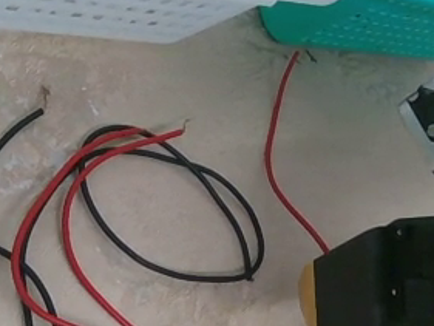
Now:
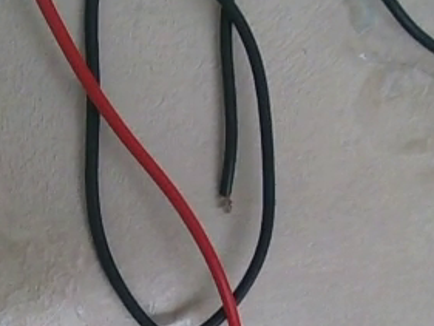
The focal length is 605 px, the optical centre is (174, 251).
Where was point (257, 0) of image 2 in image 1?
[43, 260]
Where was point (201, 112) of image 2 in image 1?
out of view
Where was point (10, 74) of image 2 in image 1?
out of view
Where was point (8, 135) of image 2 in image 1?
out of view
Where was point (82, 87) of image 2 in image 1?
out of view
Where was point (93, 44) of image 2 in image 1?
out of view
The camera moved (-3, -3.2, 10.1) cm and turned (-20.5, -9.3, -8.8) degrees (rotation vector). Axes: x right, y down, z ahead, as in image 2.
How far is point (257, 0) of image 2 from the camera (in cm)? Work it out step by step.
Same point in image 1: (43, 260)
Lens distortion: small
Without the rotation = (43, 260) rotated by (20.5, 9.3, 8.8) degrees = (156, 24)
Disparity in x = 156 − 257 = -101 px
Pixels from centre = 156 − 174 = -18 px
Depth = (focal length × move right − pixels from centre × move ahead) / disparity = (605 × (-3) − (-18) × 10.1) / (-101) = (-1815 − (-181.8)) / (-101) = -1633.2 / (-101) = 16.2 cm
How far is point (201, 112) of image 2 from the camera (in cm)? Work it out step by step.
Same point in image 1: out of view, so can't triangulate
Estimated depth ≈ 15.9 cm
